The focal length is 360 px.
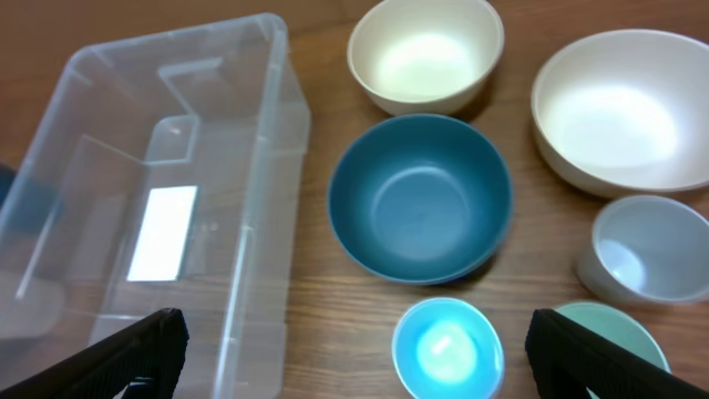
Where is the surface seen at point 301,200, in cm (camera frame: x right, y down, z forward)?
(-5.9, 0.2, 42.8)

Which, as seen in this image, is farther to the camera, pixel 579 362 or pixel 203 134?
pixel 203 134

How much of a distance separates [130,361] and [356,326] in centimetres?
30.3

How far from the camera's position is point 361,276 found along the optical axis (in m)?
0.375

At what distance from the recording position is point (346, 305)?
0.367 metres

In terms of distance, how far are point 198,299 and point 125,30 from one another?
44.3 centimetres

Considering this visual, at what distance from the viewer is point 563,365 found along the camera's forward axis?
3.12 inches

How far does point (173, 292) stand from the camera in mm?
420

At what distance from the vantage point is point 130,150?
1.575 feet

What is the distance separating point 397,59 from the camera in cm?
46.9

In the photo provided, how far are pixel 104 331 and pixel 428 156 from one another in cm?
42.8

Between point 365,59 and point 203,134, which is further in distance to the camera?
point 203,134

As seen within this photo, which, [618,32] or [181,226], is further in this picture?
[181,226]

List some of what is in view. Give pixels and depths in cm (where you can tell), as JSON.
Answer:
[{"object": "grey cup", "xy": [649, 249], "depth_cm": 30.1}, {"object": "white bowl", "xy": [626, 105], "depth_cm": 37.5}, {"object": "light blue cup", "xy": [445, 346], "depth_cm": 31.8}, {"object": "cream bowl", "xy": [424, 54], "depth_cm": 46.6}, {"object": "blue bowl", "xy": [421, 200], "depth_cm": 39.1}, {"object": "teal cup", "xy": [604, 331]}]

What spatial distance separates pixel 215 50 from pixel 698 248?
47.2 cm

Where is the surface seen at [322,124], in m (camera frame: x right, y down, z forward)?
(-0.037, -0.094, 0.463)

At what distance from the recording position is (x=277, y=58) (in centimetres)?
34.1

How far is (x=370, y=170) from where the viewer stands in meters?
0.388
